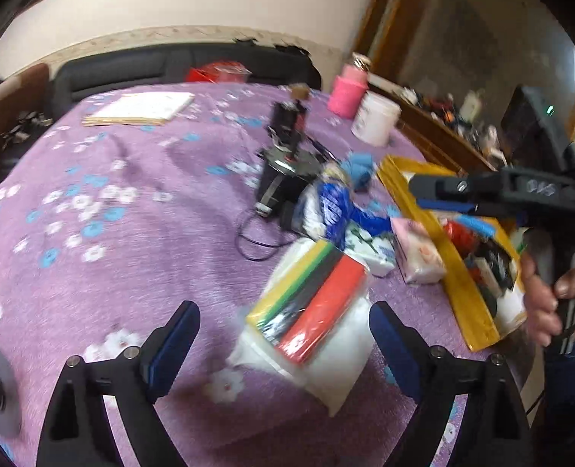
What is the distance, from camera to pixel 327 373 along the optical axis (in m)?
0.14

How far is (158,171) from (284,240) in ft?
0.54

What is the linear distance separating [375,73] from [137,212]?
161.5cm

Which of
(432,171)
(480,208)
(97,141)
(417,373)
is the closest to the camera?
(417,373)

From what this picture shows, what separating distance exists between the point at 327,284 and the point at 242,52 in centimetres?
154.5

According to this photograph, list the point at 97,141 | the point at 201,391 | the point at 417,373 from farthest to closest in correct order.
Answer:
1. the point at 97,141
2. the point at 201,391
3. the point at 417,373

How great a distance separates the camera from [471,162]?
0.74 metres

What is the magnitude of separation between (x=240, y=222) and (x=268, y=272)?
0.187 feet

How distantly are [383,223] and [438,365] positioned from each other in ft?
0.61

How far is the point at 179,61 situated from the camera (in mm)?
962

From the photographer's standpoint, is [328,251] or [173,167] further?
[173,167]

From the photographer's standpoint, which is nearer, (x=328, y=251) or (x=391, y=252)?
(x=328, y=251)

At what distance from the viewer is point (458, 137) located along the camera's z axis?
30.37 inches

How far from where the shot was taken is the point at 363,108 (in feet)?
1.40

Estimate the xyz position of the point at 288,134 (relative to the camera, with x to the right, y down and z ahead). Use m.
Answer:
(0.001, -0.148, 0.327)

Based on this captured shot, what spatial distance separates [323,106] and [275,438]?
0.67m

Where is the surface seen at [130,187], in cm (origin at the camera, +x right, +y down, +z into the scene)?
(-16.4, -5.0, 20.0)

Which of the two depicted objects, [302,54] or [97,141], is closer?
[97,141]

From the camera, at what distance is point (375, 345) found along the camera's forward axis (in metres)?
0.16

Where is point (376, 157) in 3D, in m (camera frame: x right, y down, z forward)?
(0.172, -0.148, 0.413)

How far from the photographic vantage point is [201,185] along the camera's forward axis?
0.754 feet

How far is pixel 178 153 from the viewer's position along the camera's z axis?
0.26 meters

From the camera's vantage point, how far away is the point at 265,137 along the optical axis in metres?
0.34
